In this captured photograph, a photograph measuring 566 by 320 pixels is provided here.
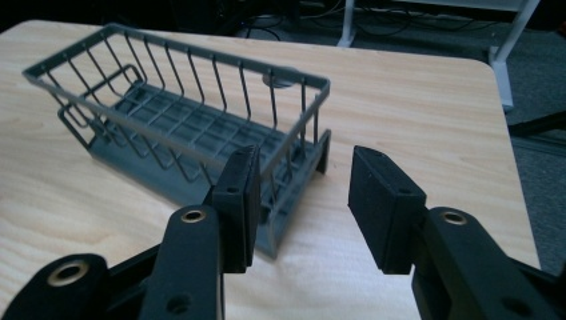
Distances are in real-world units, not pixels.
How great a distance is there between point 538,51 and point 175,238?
1.99m

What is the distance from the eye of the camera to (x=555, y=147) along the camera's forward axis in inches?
41.20

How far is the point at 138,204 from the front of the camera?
263 millimetres

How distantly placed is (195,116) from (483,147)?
0.931 ft

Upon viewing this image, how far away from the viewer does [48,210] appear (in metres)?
0.27

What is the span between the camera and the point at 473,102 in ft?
1.04

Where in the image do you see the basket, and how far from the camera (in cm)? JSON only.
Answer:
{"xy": [180, 126], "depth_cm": 29.1}

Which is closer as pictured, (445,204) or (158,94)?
(445,204)

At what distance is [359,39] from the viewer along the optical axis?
1647 mm

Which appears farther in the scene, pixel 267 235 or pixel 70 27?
pixel 70 27

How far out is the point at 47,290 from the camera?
0.170ft

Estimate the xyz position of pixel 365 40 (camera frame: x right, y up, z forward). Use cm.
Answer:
(46.5, 67.2, 162.9)

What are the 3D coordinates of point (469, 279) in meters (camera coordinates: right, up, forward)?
(0.033, -0.021, 0.050)

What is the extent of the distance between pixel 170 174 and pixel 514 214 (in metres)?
0.29

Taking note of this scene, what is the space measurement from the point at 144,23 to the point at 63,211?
1.44 m

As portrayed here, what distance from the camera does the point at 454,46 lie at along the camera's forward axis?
5.047ft

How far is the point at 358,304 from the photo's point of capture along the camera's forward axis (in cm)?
19.7

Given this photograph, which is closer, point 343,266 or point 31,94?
point 343,266
